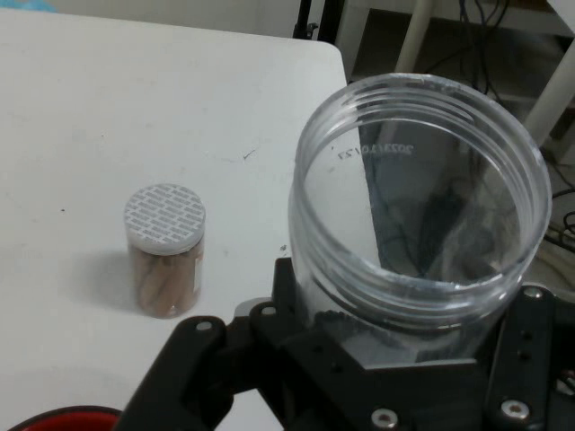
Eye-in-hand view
Q: Say the depth of the surface at (255, 217).
A: 0.601m
Q: Which is more close to camera, the surface at (209, 118) or the surface at (149, 296)?
A: the surface at (149, 296)
Q: Please tell me the depth of the surface at (228, 159) as seen from the camera.
A: 0.652m
